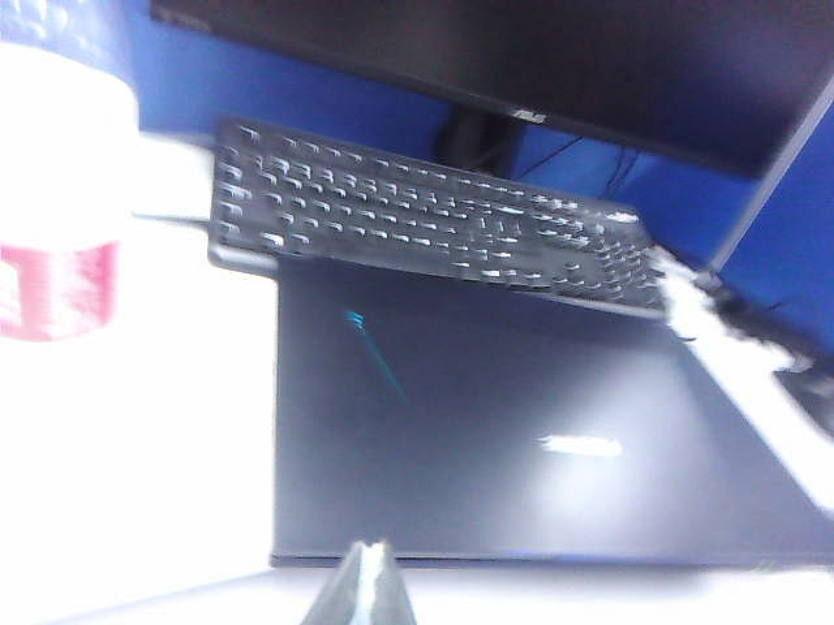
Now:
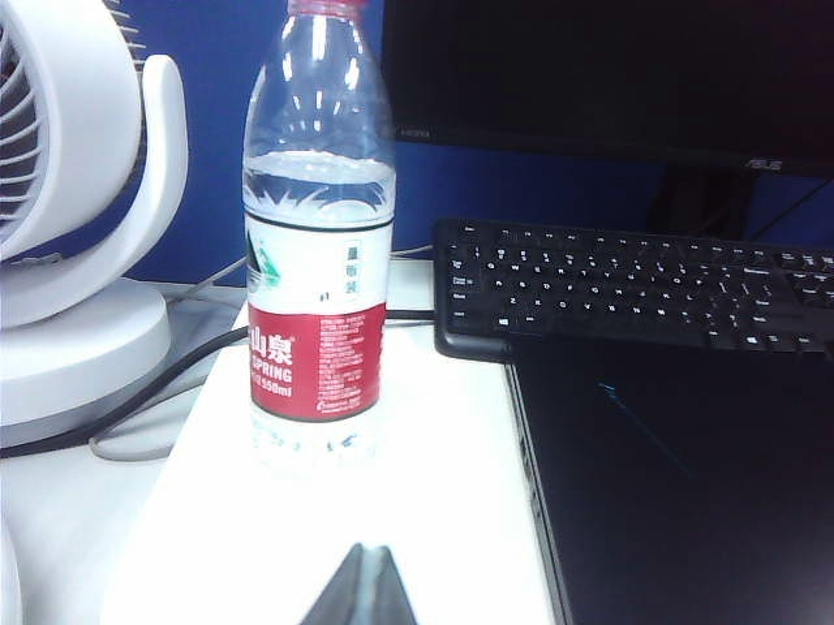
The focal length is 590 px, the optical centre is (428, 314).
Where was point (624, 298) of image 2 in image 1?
[396, 226]
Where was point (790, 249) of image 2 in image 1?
[545, 192]
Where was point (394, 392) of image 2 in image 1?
[147, 301]
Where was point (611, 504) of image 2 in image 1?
[332, 424]
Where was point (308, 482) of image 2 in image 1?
[40, 401]
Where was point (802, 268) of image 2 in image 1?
[550, 211]
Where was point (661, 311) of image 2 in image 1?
[426, 241]
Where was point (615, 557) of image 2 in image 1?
[322, 470]
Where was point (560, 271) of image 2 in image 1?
[342, 192]
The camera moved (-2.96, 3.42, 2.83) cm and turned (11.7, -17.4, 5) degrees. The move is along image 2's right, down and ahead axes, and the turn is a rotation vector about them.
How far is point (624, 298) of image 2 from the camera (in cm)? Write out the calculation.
Same point in image 1: (396, 226)
Lens distortion: small
With the camera's turn undone = (396, 226) rotated by (-11.7, 17.4, -5) degrees = (576, 342)
Disparity in x = 576 - 624 = -48 px
Pixels from centre = 576 - 428 = 148 px
Depth = (focal length * move right - pixels from centre * move ahead) / disparity = (590 * (-2.96) - 148 * 2.83) / (-48) = (-1746.4 - 418.84) / (-48) = -2165.24 / (-48) = 45.1 cm
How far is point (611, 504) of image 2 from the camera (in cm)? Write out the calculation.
Same point in image 1: (332, 424)
Lens distortion: small
With the camera's turn undone = (332, 424) rotated by (-11.7, 17.4, -5) degrees = (529, 557)
Disparity in x = 529 - 611 = -82 px
Pixels from centre = 529 - 428 = 101 px
Depth = (focal length * move right - pixels from centre * move ahead) / disparity = (590 * (-2.96) - 101 * 2.83) / (-82) = (-1746.4 - 285.83) / (-82) = -2032.23 / (-82) = 24.8 cm
